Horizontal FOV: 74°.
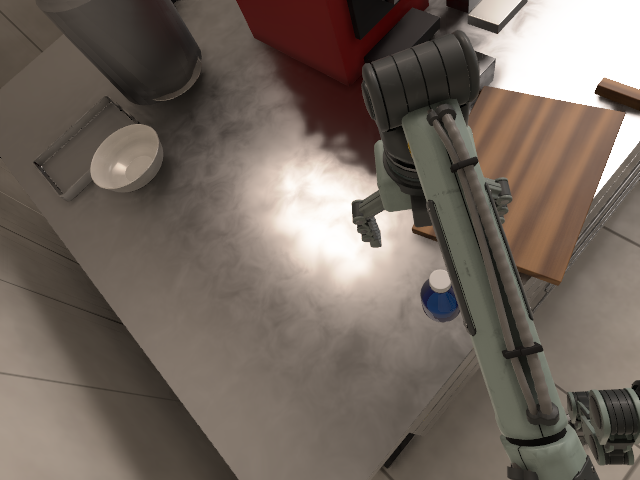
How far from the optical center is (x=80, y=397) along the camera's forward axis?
1027 mm

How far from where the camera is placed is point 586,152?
2.494 feet

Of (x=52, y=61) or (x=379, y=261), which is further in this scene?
(x=52, y=61)

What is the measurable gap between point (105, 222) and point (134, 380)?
569 millimetres

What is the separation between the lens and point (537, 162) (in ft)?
2.550

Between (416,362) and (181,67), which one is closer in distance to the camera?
(416,362)

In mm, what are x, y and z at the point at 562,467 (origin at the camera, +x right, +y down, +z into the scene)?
(135, 127, 236)

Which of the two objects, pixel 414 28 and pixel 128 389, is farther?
pixel 128 389

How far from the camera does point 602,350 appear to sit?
1.420 metres

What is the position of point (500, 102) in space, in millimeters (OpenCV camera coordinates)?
(365, -278, 853)

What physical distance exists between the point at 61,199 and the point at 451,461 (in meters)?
1.430

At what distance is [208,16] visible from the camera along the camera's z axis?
128.8cm

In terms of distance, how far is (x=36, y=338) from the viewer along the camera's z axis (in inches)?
43.16

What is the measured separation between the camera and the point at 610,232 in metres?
1.572

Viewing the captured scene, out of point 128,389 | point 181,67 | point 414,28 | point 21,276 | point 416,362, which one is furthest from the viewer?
point 21,276

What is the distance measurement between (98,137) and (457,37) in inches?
45.79

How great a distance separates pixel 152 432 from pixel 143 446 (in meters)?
0.091

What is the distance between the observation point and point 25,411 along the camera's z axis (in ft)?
2.763

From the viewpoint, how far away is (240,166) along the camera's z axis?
99.6cm

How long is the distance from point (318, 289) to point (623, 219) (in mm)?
1384

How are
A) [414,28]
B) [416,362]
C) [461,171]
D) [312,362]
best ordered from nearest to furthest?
[461,171], [416,362], [312,362], [414,28]

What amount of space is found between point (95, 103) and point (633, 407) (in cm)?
155.3

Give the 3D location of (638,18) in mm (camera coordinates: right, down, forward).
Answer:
(658, -458, 873)
